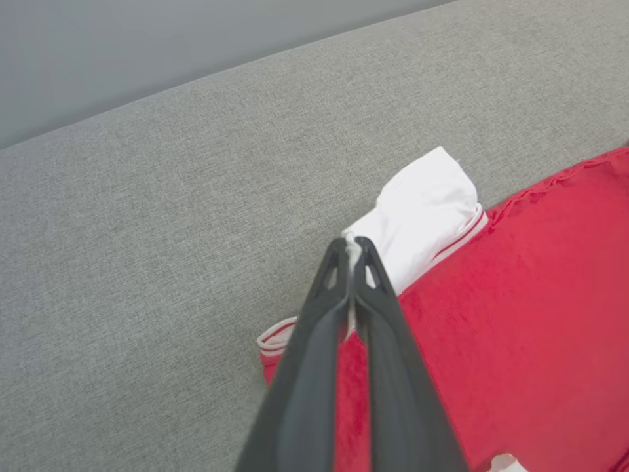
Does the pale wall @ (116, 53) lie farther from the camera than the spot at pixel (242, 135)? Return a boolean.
true

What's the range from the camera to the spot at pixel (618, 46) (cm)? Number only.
29.7

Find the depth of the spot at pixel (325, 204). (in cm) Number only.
23.3

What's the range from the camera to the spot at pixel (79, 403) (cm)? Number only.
19.8

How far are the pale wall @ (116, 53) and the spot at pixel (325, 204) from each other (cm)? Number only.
39.6

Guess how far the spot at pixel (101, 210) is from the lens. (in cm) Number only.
23.4

